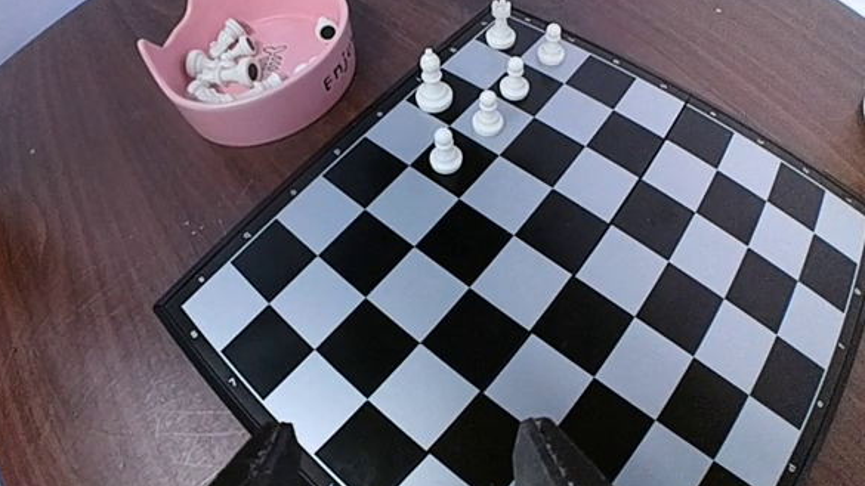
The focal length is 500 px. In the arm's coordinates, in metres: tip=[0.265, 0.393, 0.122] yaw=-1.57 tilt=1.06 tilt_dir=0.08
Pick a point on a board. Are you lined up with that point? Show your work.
Board: at (630, 272)
Spot straight below the gripper: (443, 472)
Gap right in the image ≈ 0.086 m
Gap up in the image ≈ 0.075 m
Image right, in the arm's axes = (cos(yaw), sin(yaw)) = (cos(-1.57), sin(-1.57)) = (0.001, -1.000)
Image up, in the arm's axes = (-sin(yaw), cos(yaw)) = (1.000, 0.001)
Move = gap right * image right + gap up * image up = 0.086 * (0.001, -1.000) + 0.075 * (1.000, 0.001) = (0.075, -0.086) m
Goal = tip + move = (0.265, 0.393) + (0.075, -0.086) = (0.340, 0.307) m
Length of the move = sqrt(0.075^2 + (-0.086)^2) = 0.114 m
Lined up (within 0.02 m)? 0.114 >= 0.02, so no
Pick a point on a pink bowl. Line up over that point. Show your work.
Pink bowl: at (278, 9)
Spot straight below the gripper: (443, 472)
Gap right in the image ≈ -0.103 m
Gap up in the image ≈ 0.300 m
Image right, in the arm's axes = (cos(yaw), sin(yaw)) = (cos(-1.57), sin(-1.57)) = (0.001, -1.000)
Image up, in the arm's axes = (-sin(yaw), cos(yaw)) = (1.000, 0.001)
Move = gap right * image right + gap up * image up = -0.103 * (0.001, -1.000) + 0.300 * (1.000, 0.001) = (0.300, 0.103) m
Goal = tip + move = (0.265, 0.393) + (0.300, 0.103) = (0.565, 0.496) m
Length of the move = sqrt(0.300^2 + 0.103^2) = 0.317 m
Lined up to begin with (within 0.02 m)? 0.317 >= 0.02, so no
